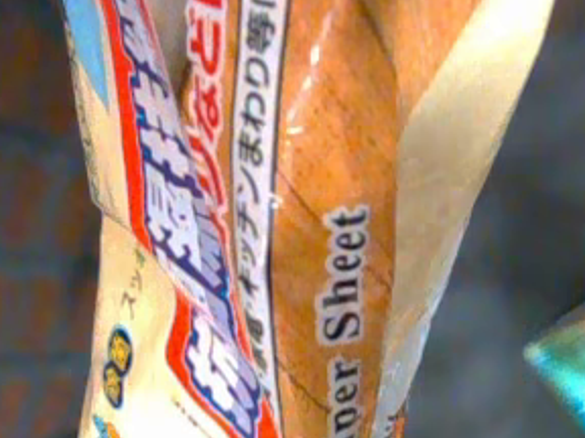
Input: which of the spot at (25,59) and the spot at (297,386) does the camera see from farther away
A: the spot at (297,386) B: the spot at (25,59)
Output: B
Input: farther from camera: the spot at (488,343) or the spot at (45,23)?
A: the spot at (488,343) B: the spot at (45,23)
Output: A
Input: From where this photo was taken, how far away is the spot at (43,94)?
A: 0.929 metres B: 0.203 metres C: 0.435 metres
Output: B
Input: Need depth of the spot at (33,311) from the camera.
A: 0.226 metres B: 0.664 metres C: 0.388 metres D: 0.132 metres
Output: A
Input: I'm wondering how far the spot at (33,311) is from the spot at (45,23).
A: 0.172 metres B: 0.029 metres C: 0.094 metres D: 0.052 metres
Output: C
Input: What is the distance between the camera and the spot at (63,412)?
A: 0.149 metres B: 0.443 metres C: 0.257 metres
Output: C
